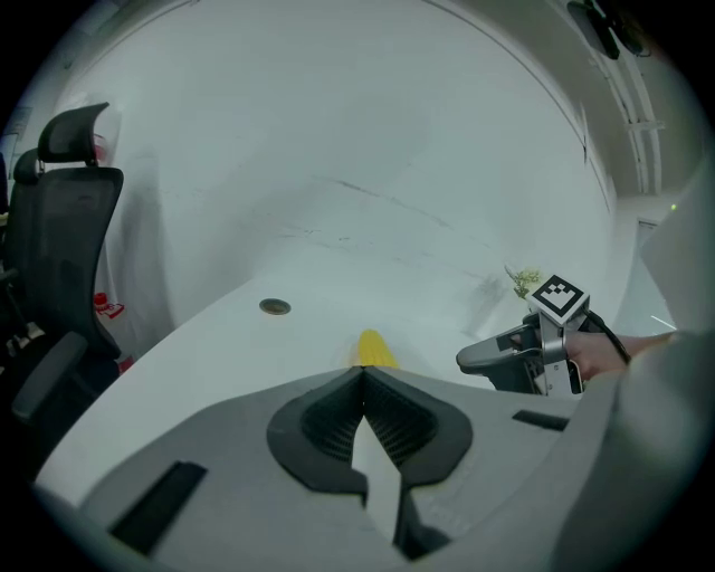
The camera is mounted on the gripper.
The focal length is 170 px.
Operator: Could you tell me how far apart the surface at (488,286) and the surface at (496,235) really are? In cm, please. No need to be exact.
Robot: 19
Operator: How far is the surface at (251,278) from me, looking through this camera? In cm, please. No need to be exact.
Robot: 43
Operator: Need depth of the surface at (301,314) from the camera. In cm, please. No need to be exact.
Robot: 36
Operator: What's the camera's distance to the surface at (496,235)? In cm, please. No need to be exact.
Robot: 48
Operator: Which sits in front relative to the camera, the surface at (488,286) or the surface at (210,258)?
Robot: surface at (210,258)
